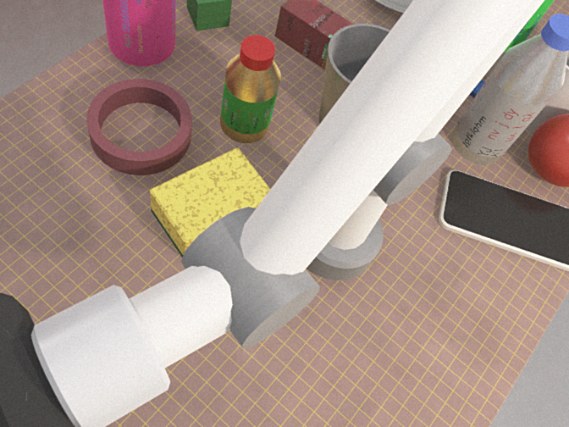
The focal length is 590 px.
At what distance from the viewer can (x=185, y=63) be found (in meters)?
0.62

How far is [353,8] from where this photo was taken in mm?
710

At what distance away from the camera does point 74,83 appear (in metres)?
0.59

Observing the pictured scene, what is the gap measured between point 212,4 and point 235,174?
0.709 feet

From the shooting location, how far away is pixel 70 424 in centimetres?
29.5

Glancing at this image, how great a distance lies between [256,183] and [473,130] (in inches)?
9.24

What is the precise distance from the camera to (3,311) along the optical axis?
30.7cm

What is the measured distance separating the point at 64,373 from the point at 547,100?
46.7 centimetres

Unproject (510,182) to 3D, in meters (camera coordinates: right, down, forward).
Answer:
(0.239, -0.033, 0.619)

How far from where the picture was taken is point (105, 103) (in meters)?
0.56

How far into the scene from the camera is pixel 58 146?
21.57 inches

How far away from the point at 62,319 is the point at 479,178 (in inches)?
17.51

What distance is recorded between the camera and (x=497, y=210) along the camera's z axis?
23.16 inches

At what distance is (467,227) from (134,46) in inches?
14.70

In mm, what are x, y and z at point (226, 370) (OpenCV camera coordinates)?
(-47, 127, 474)

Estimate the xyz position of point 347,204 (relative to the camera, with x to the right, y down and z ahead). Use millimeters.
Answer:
(33, -5, 311)

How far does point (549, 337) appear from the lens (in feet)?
4.90
